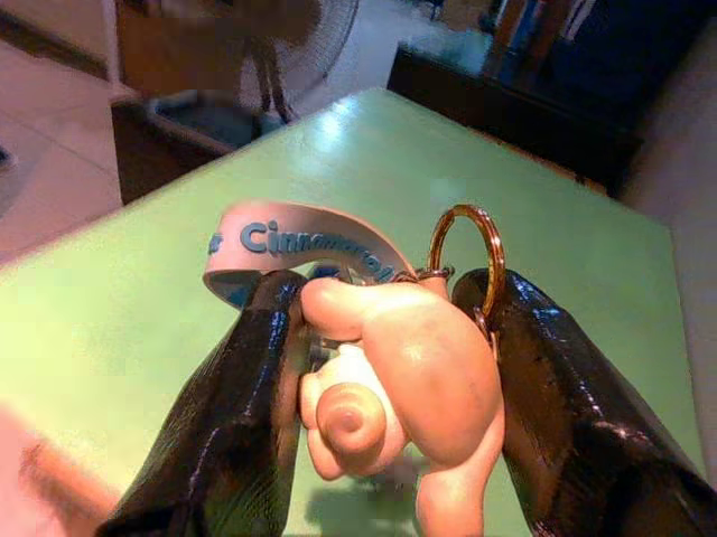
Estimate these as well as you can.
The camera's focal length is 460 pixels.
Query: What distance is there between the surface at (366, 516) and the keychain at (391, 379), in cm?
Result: About 19.7 centimetres
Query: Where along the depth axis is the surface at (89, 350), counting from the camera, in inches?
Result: About 10.4 inches
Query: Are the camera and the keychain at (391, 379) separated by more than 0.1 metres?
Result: No
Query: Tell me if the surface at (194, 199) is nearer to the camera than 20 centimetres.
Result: No
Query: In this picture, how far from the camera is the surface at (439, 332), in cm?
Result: About 7.3 centimetres
